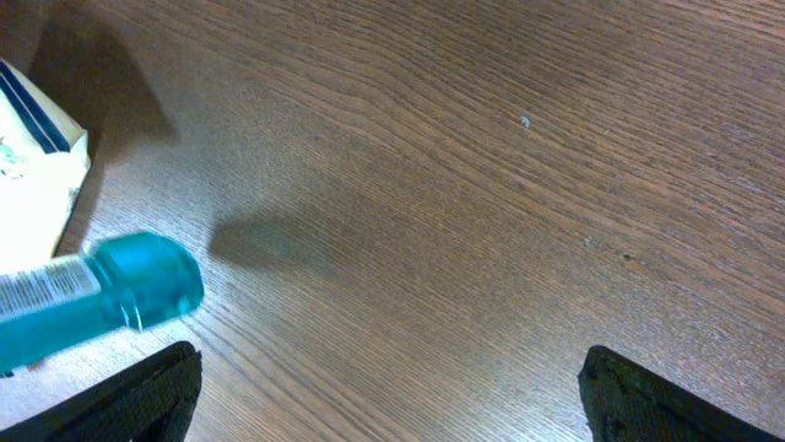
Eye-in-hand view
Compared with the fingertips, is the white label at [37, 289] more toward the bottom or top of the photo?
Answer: top
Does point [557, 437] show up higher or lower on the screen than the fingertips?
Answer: lower
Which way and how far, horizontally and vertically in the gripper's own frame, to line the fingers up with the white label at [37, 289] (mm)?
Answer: left by 145 mm, then down by 22 mm
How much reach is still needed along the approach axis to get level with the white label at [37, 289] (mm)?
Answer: 63 mm
